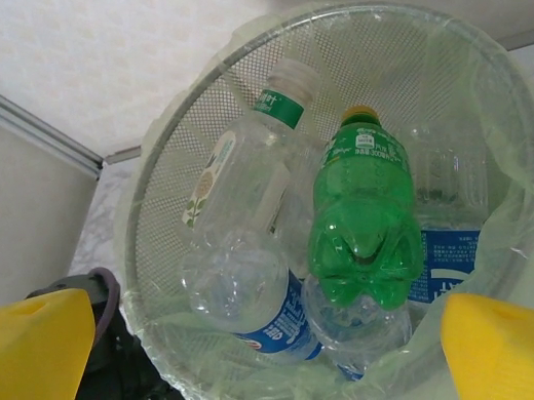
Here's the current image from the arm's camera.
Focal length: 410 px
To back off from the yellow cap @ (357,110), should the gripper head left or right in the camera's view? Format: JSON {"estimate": "left"}
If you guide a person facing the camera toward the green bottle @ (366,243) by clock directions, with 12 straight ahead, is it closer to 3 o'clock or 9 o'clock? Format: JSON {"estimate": "9 o'clock"}
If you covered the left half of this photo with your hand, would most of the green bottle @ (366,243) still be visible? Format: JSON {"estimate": "yes"}
